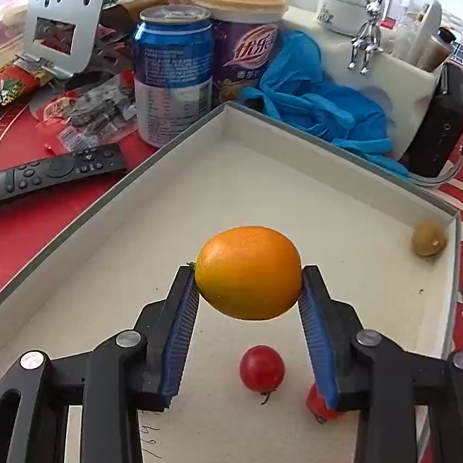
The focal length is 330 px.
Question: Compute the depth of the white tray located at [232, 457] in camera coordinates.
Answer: 117 mm

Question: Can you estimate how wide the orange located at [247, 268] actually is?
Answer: 36 mm

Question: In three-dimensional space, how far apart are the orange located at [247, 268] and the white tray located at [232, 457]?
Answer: 100 mm

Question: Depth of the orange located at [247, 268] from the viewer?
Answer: 101 mm

